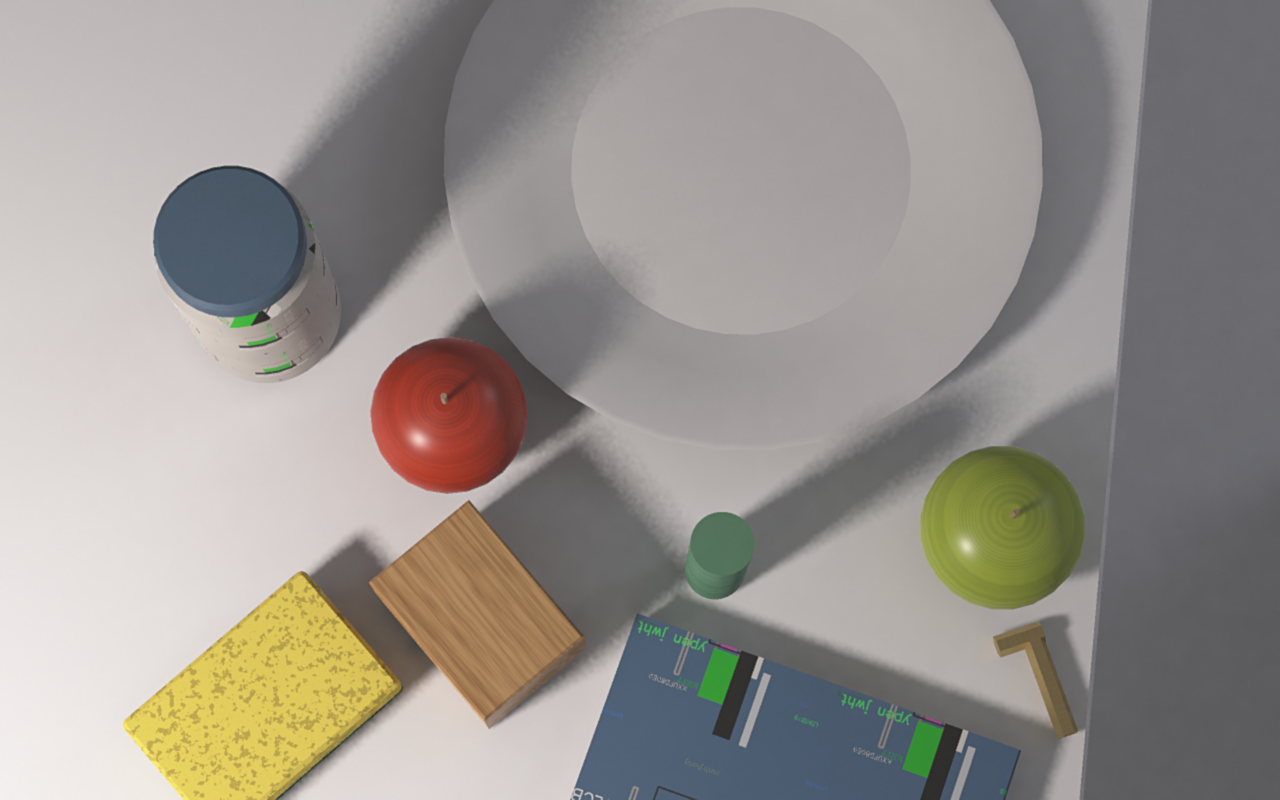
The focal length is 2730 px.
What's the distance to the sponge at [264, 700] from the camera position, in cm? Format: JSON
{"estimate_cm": 112.2}
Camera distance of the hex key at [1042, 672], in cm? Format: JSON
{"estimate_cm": 114.7}
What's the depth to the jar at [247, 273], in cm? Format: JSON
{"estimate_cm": 105.0}
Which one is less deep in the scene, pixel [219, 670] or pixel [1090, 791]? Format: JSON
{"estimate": "pixel [219, 670]"}
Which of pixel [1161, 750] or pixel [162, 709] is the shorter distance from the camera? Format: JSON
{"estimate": "pixel [162, 709]"}
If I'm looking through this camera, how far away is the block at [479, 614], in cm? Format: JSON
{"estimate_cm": 111.2}
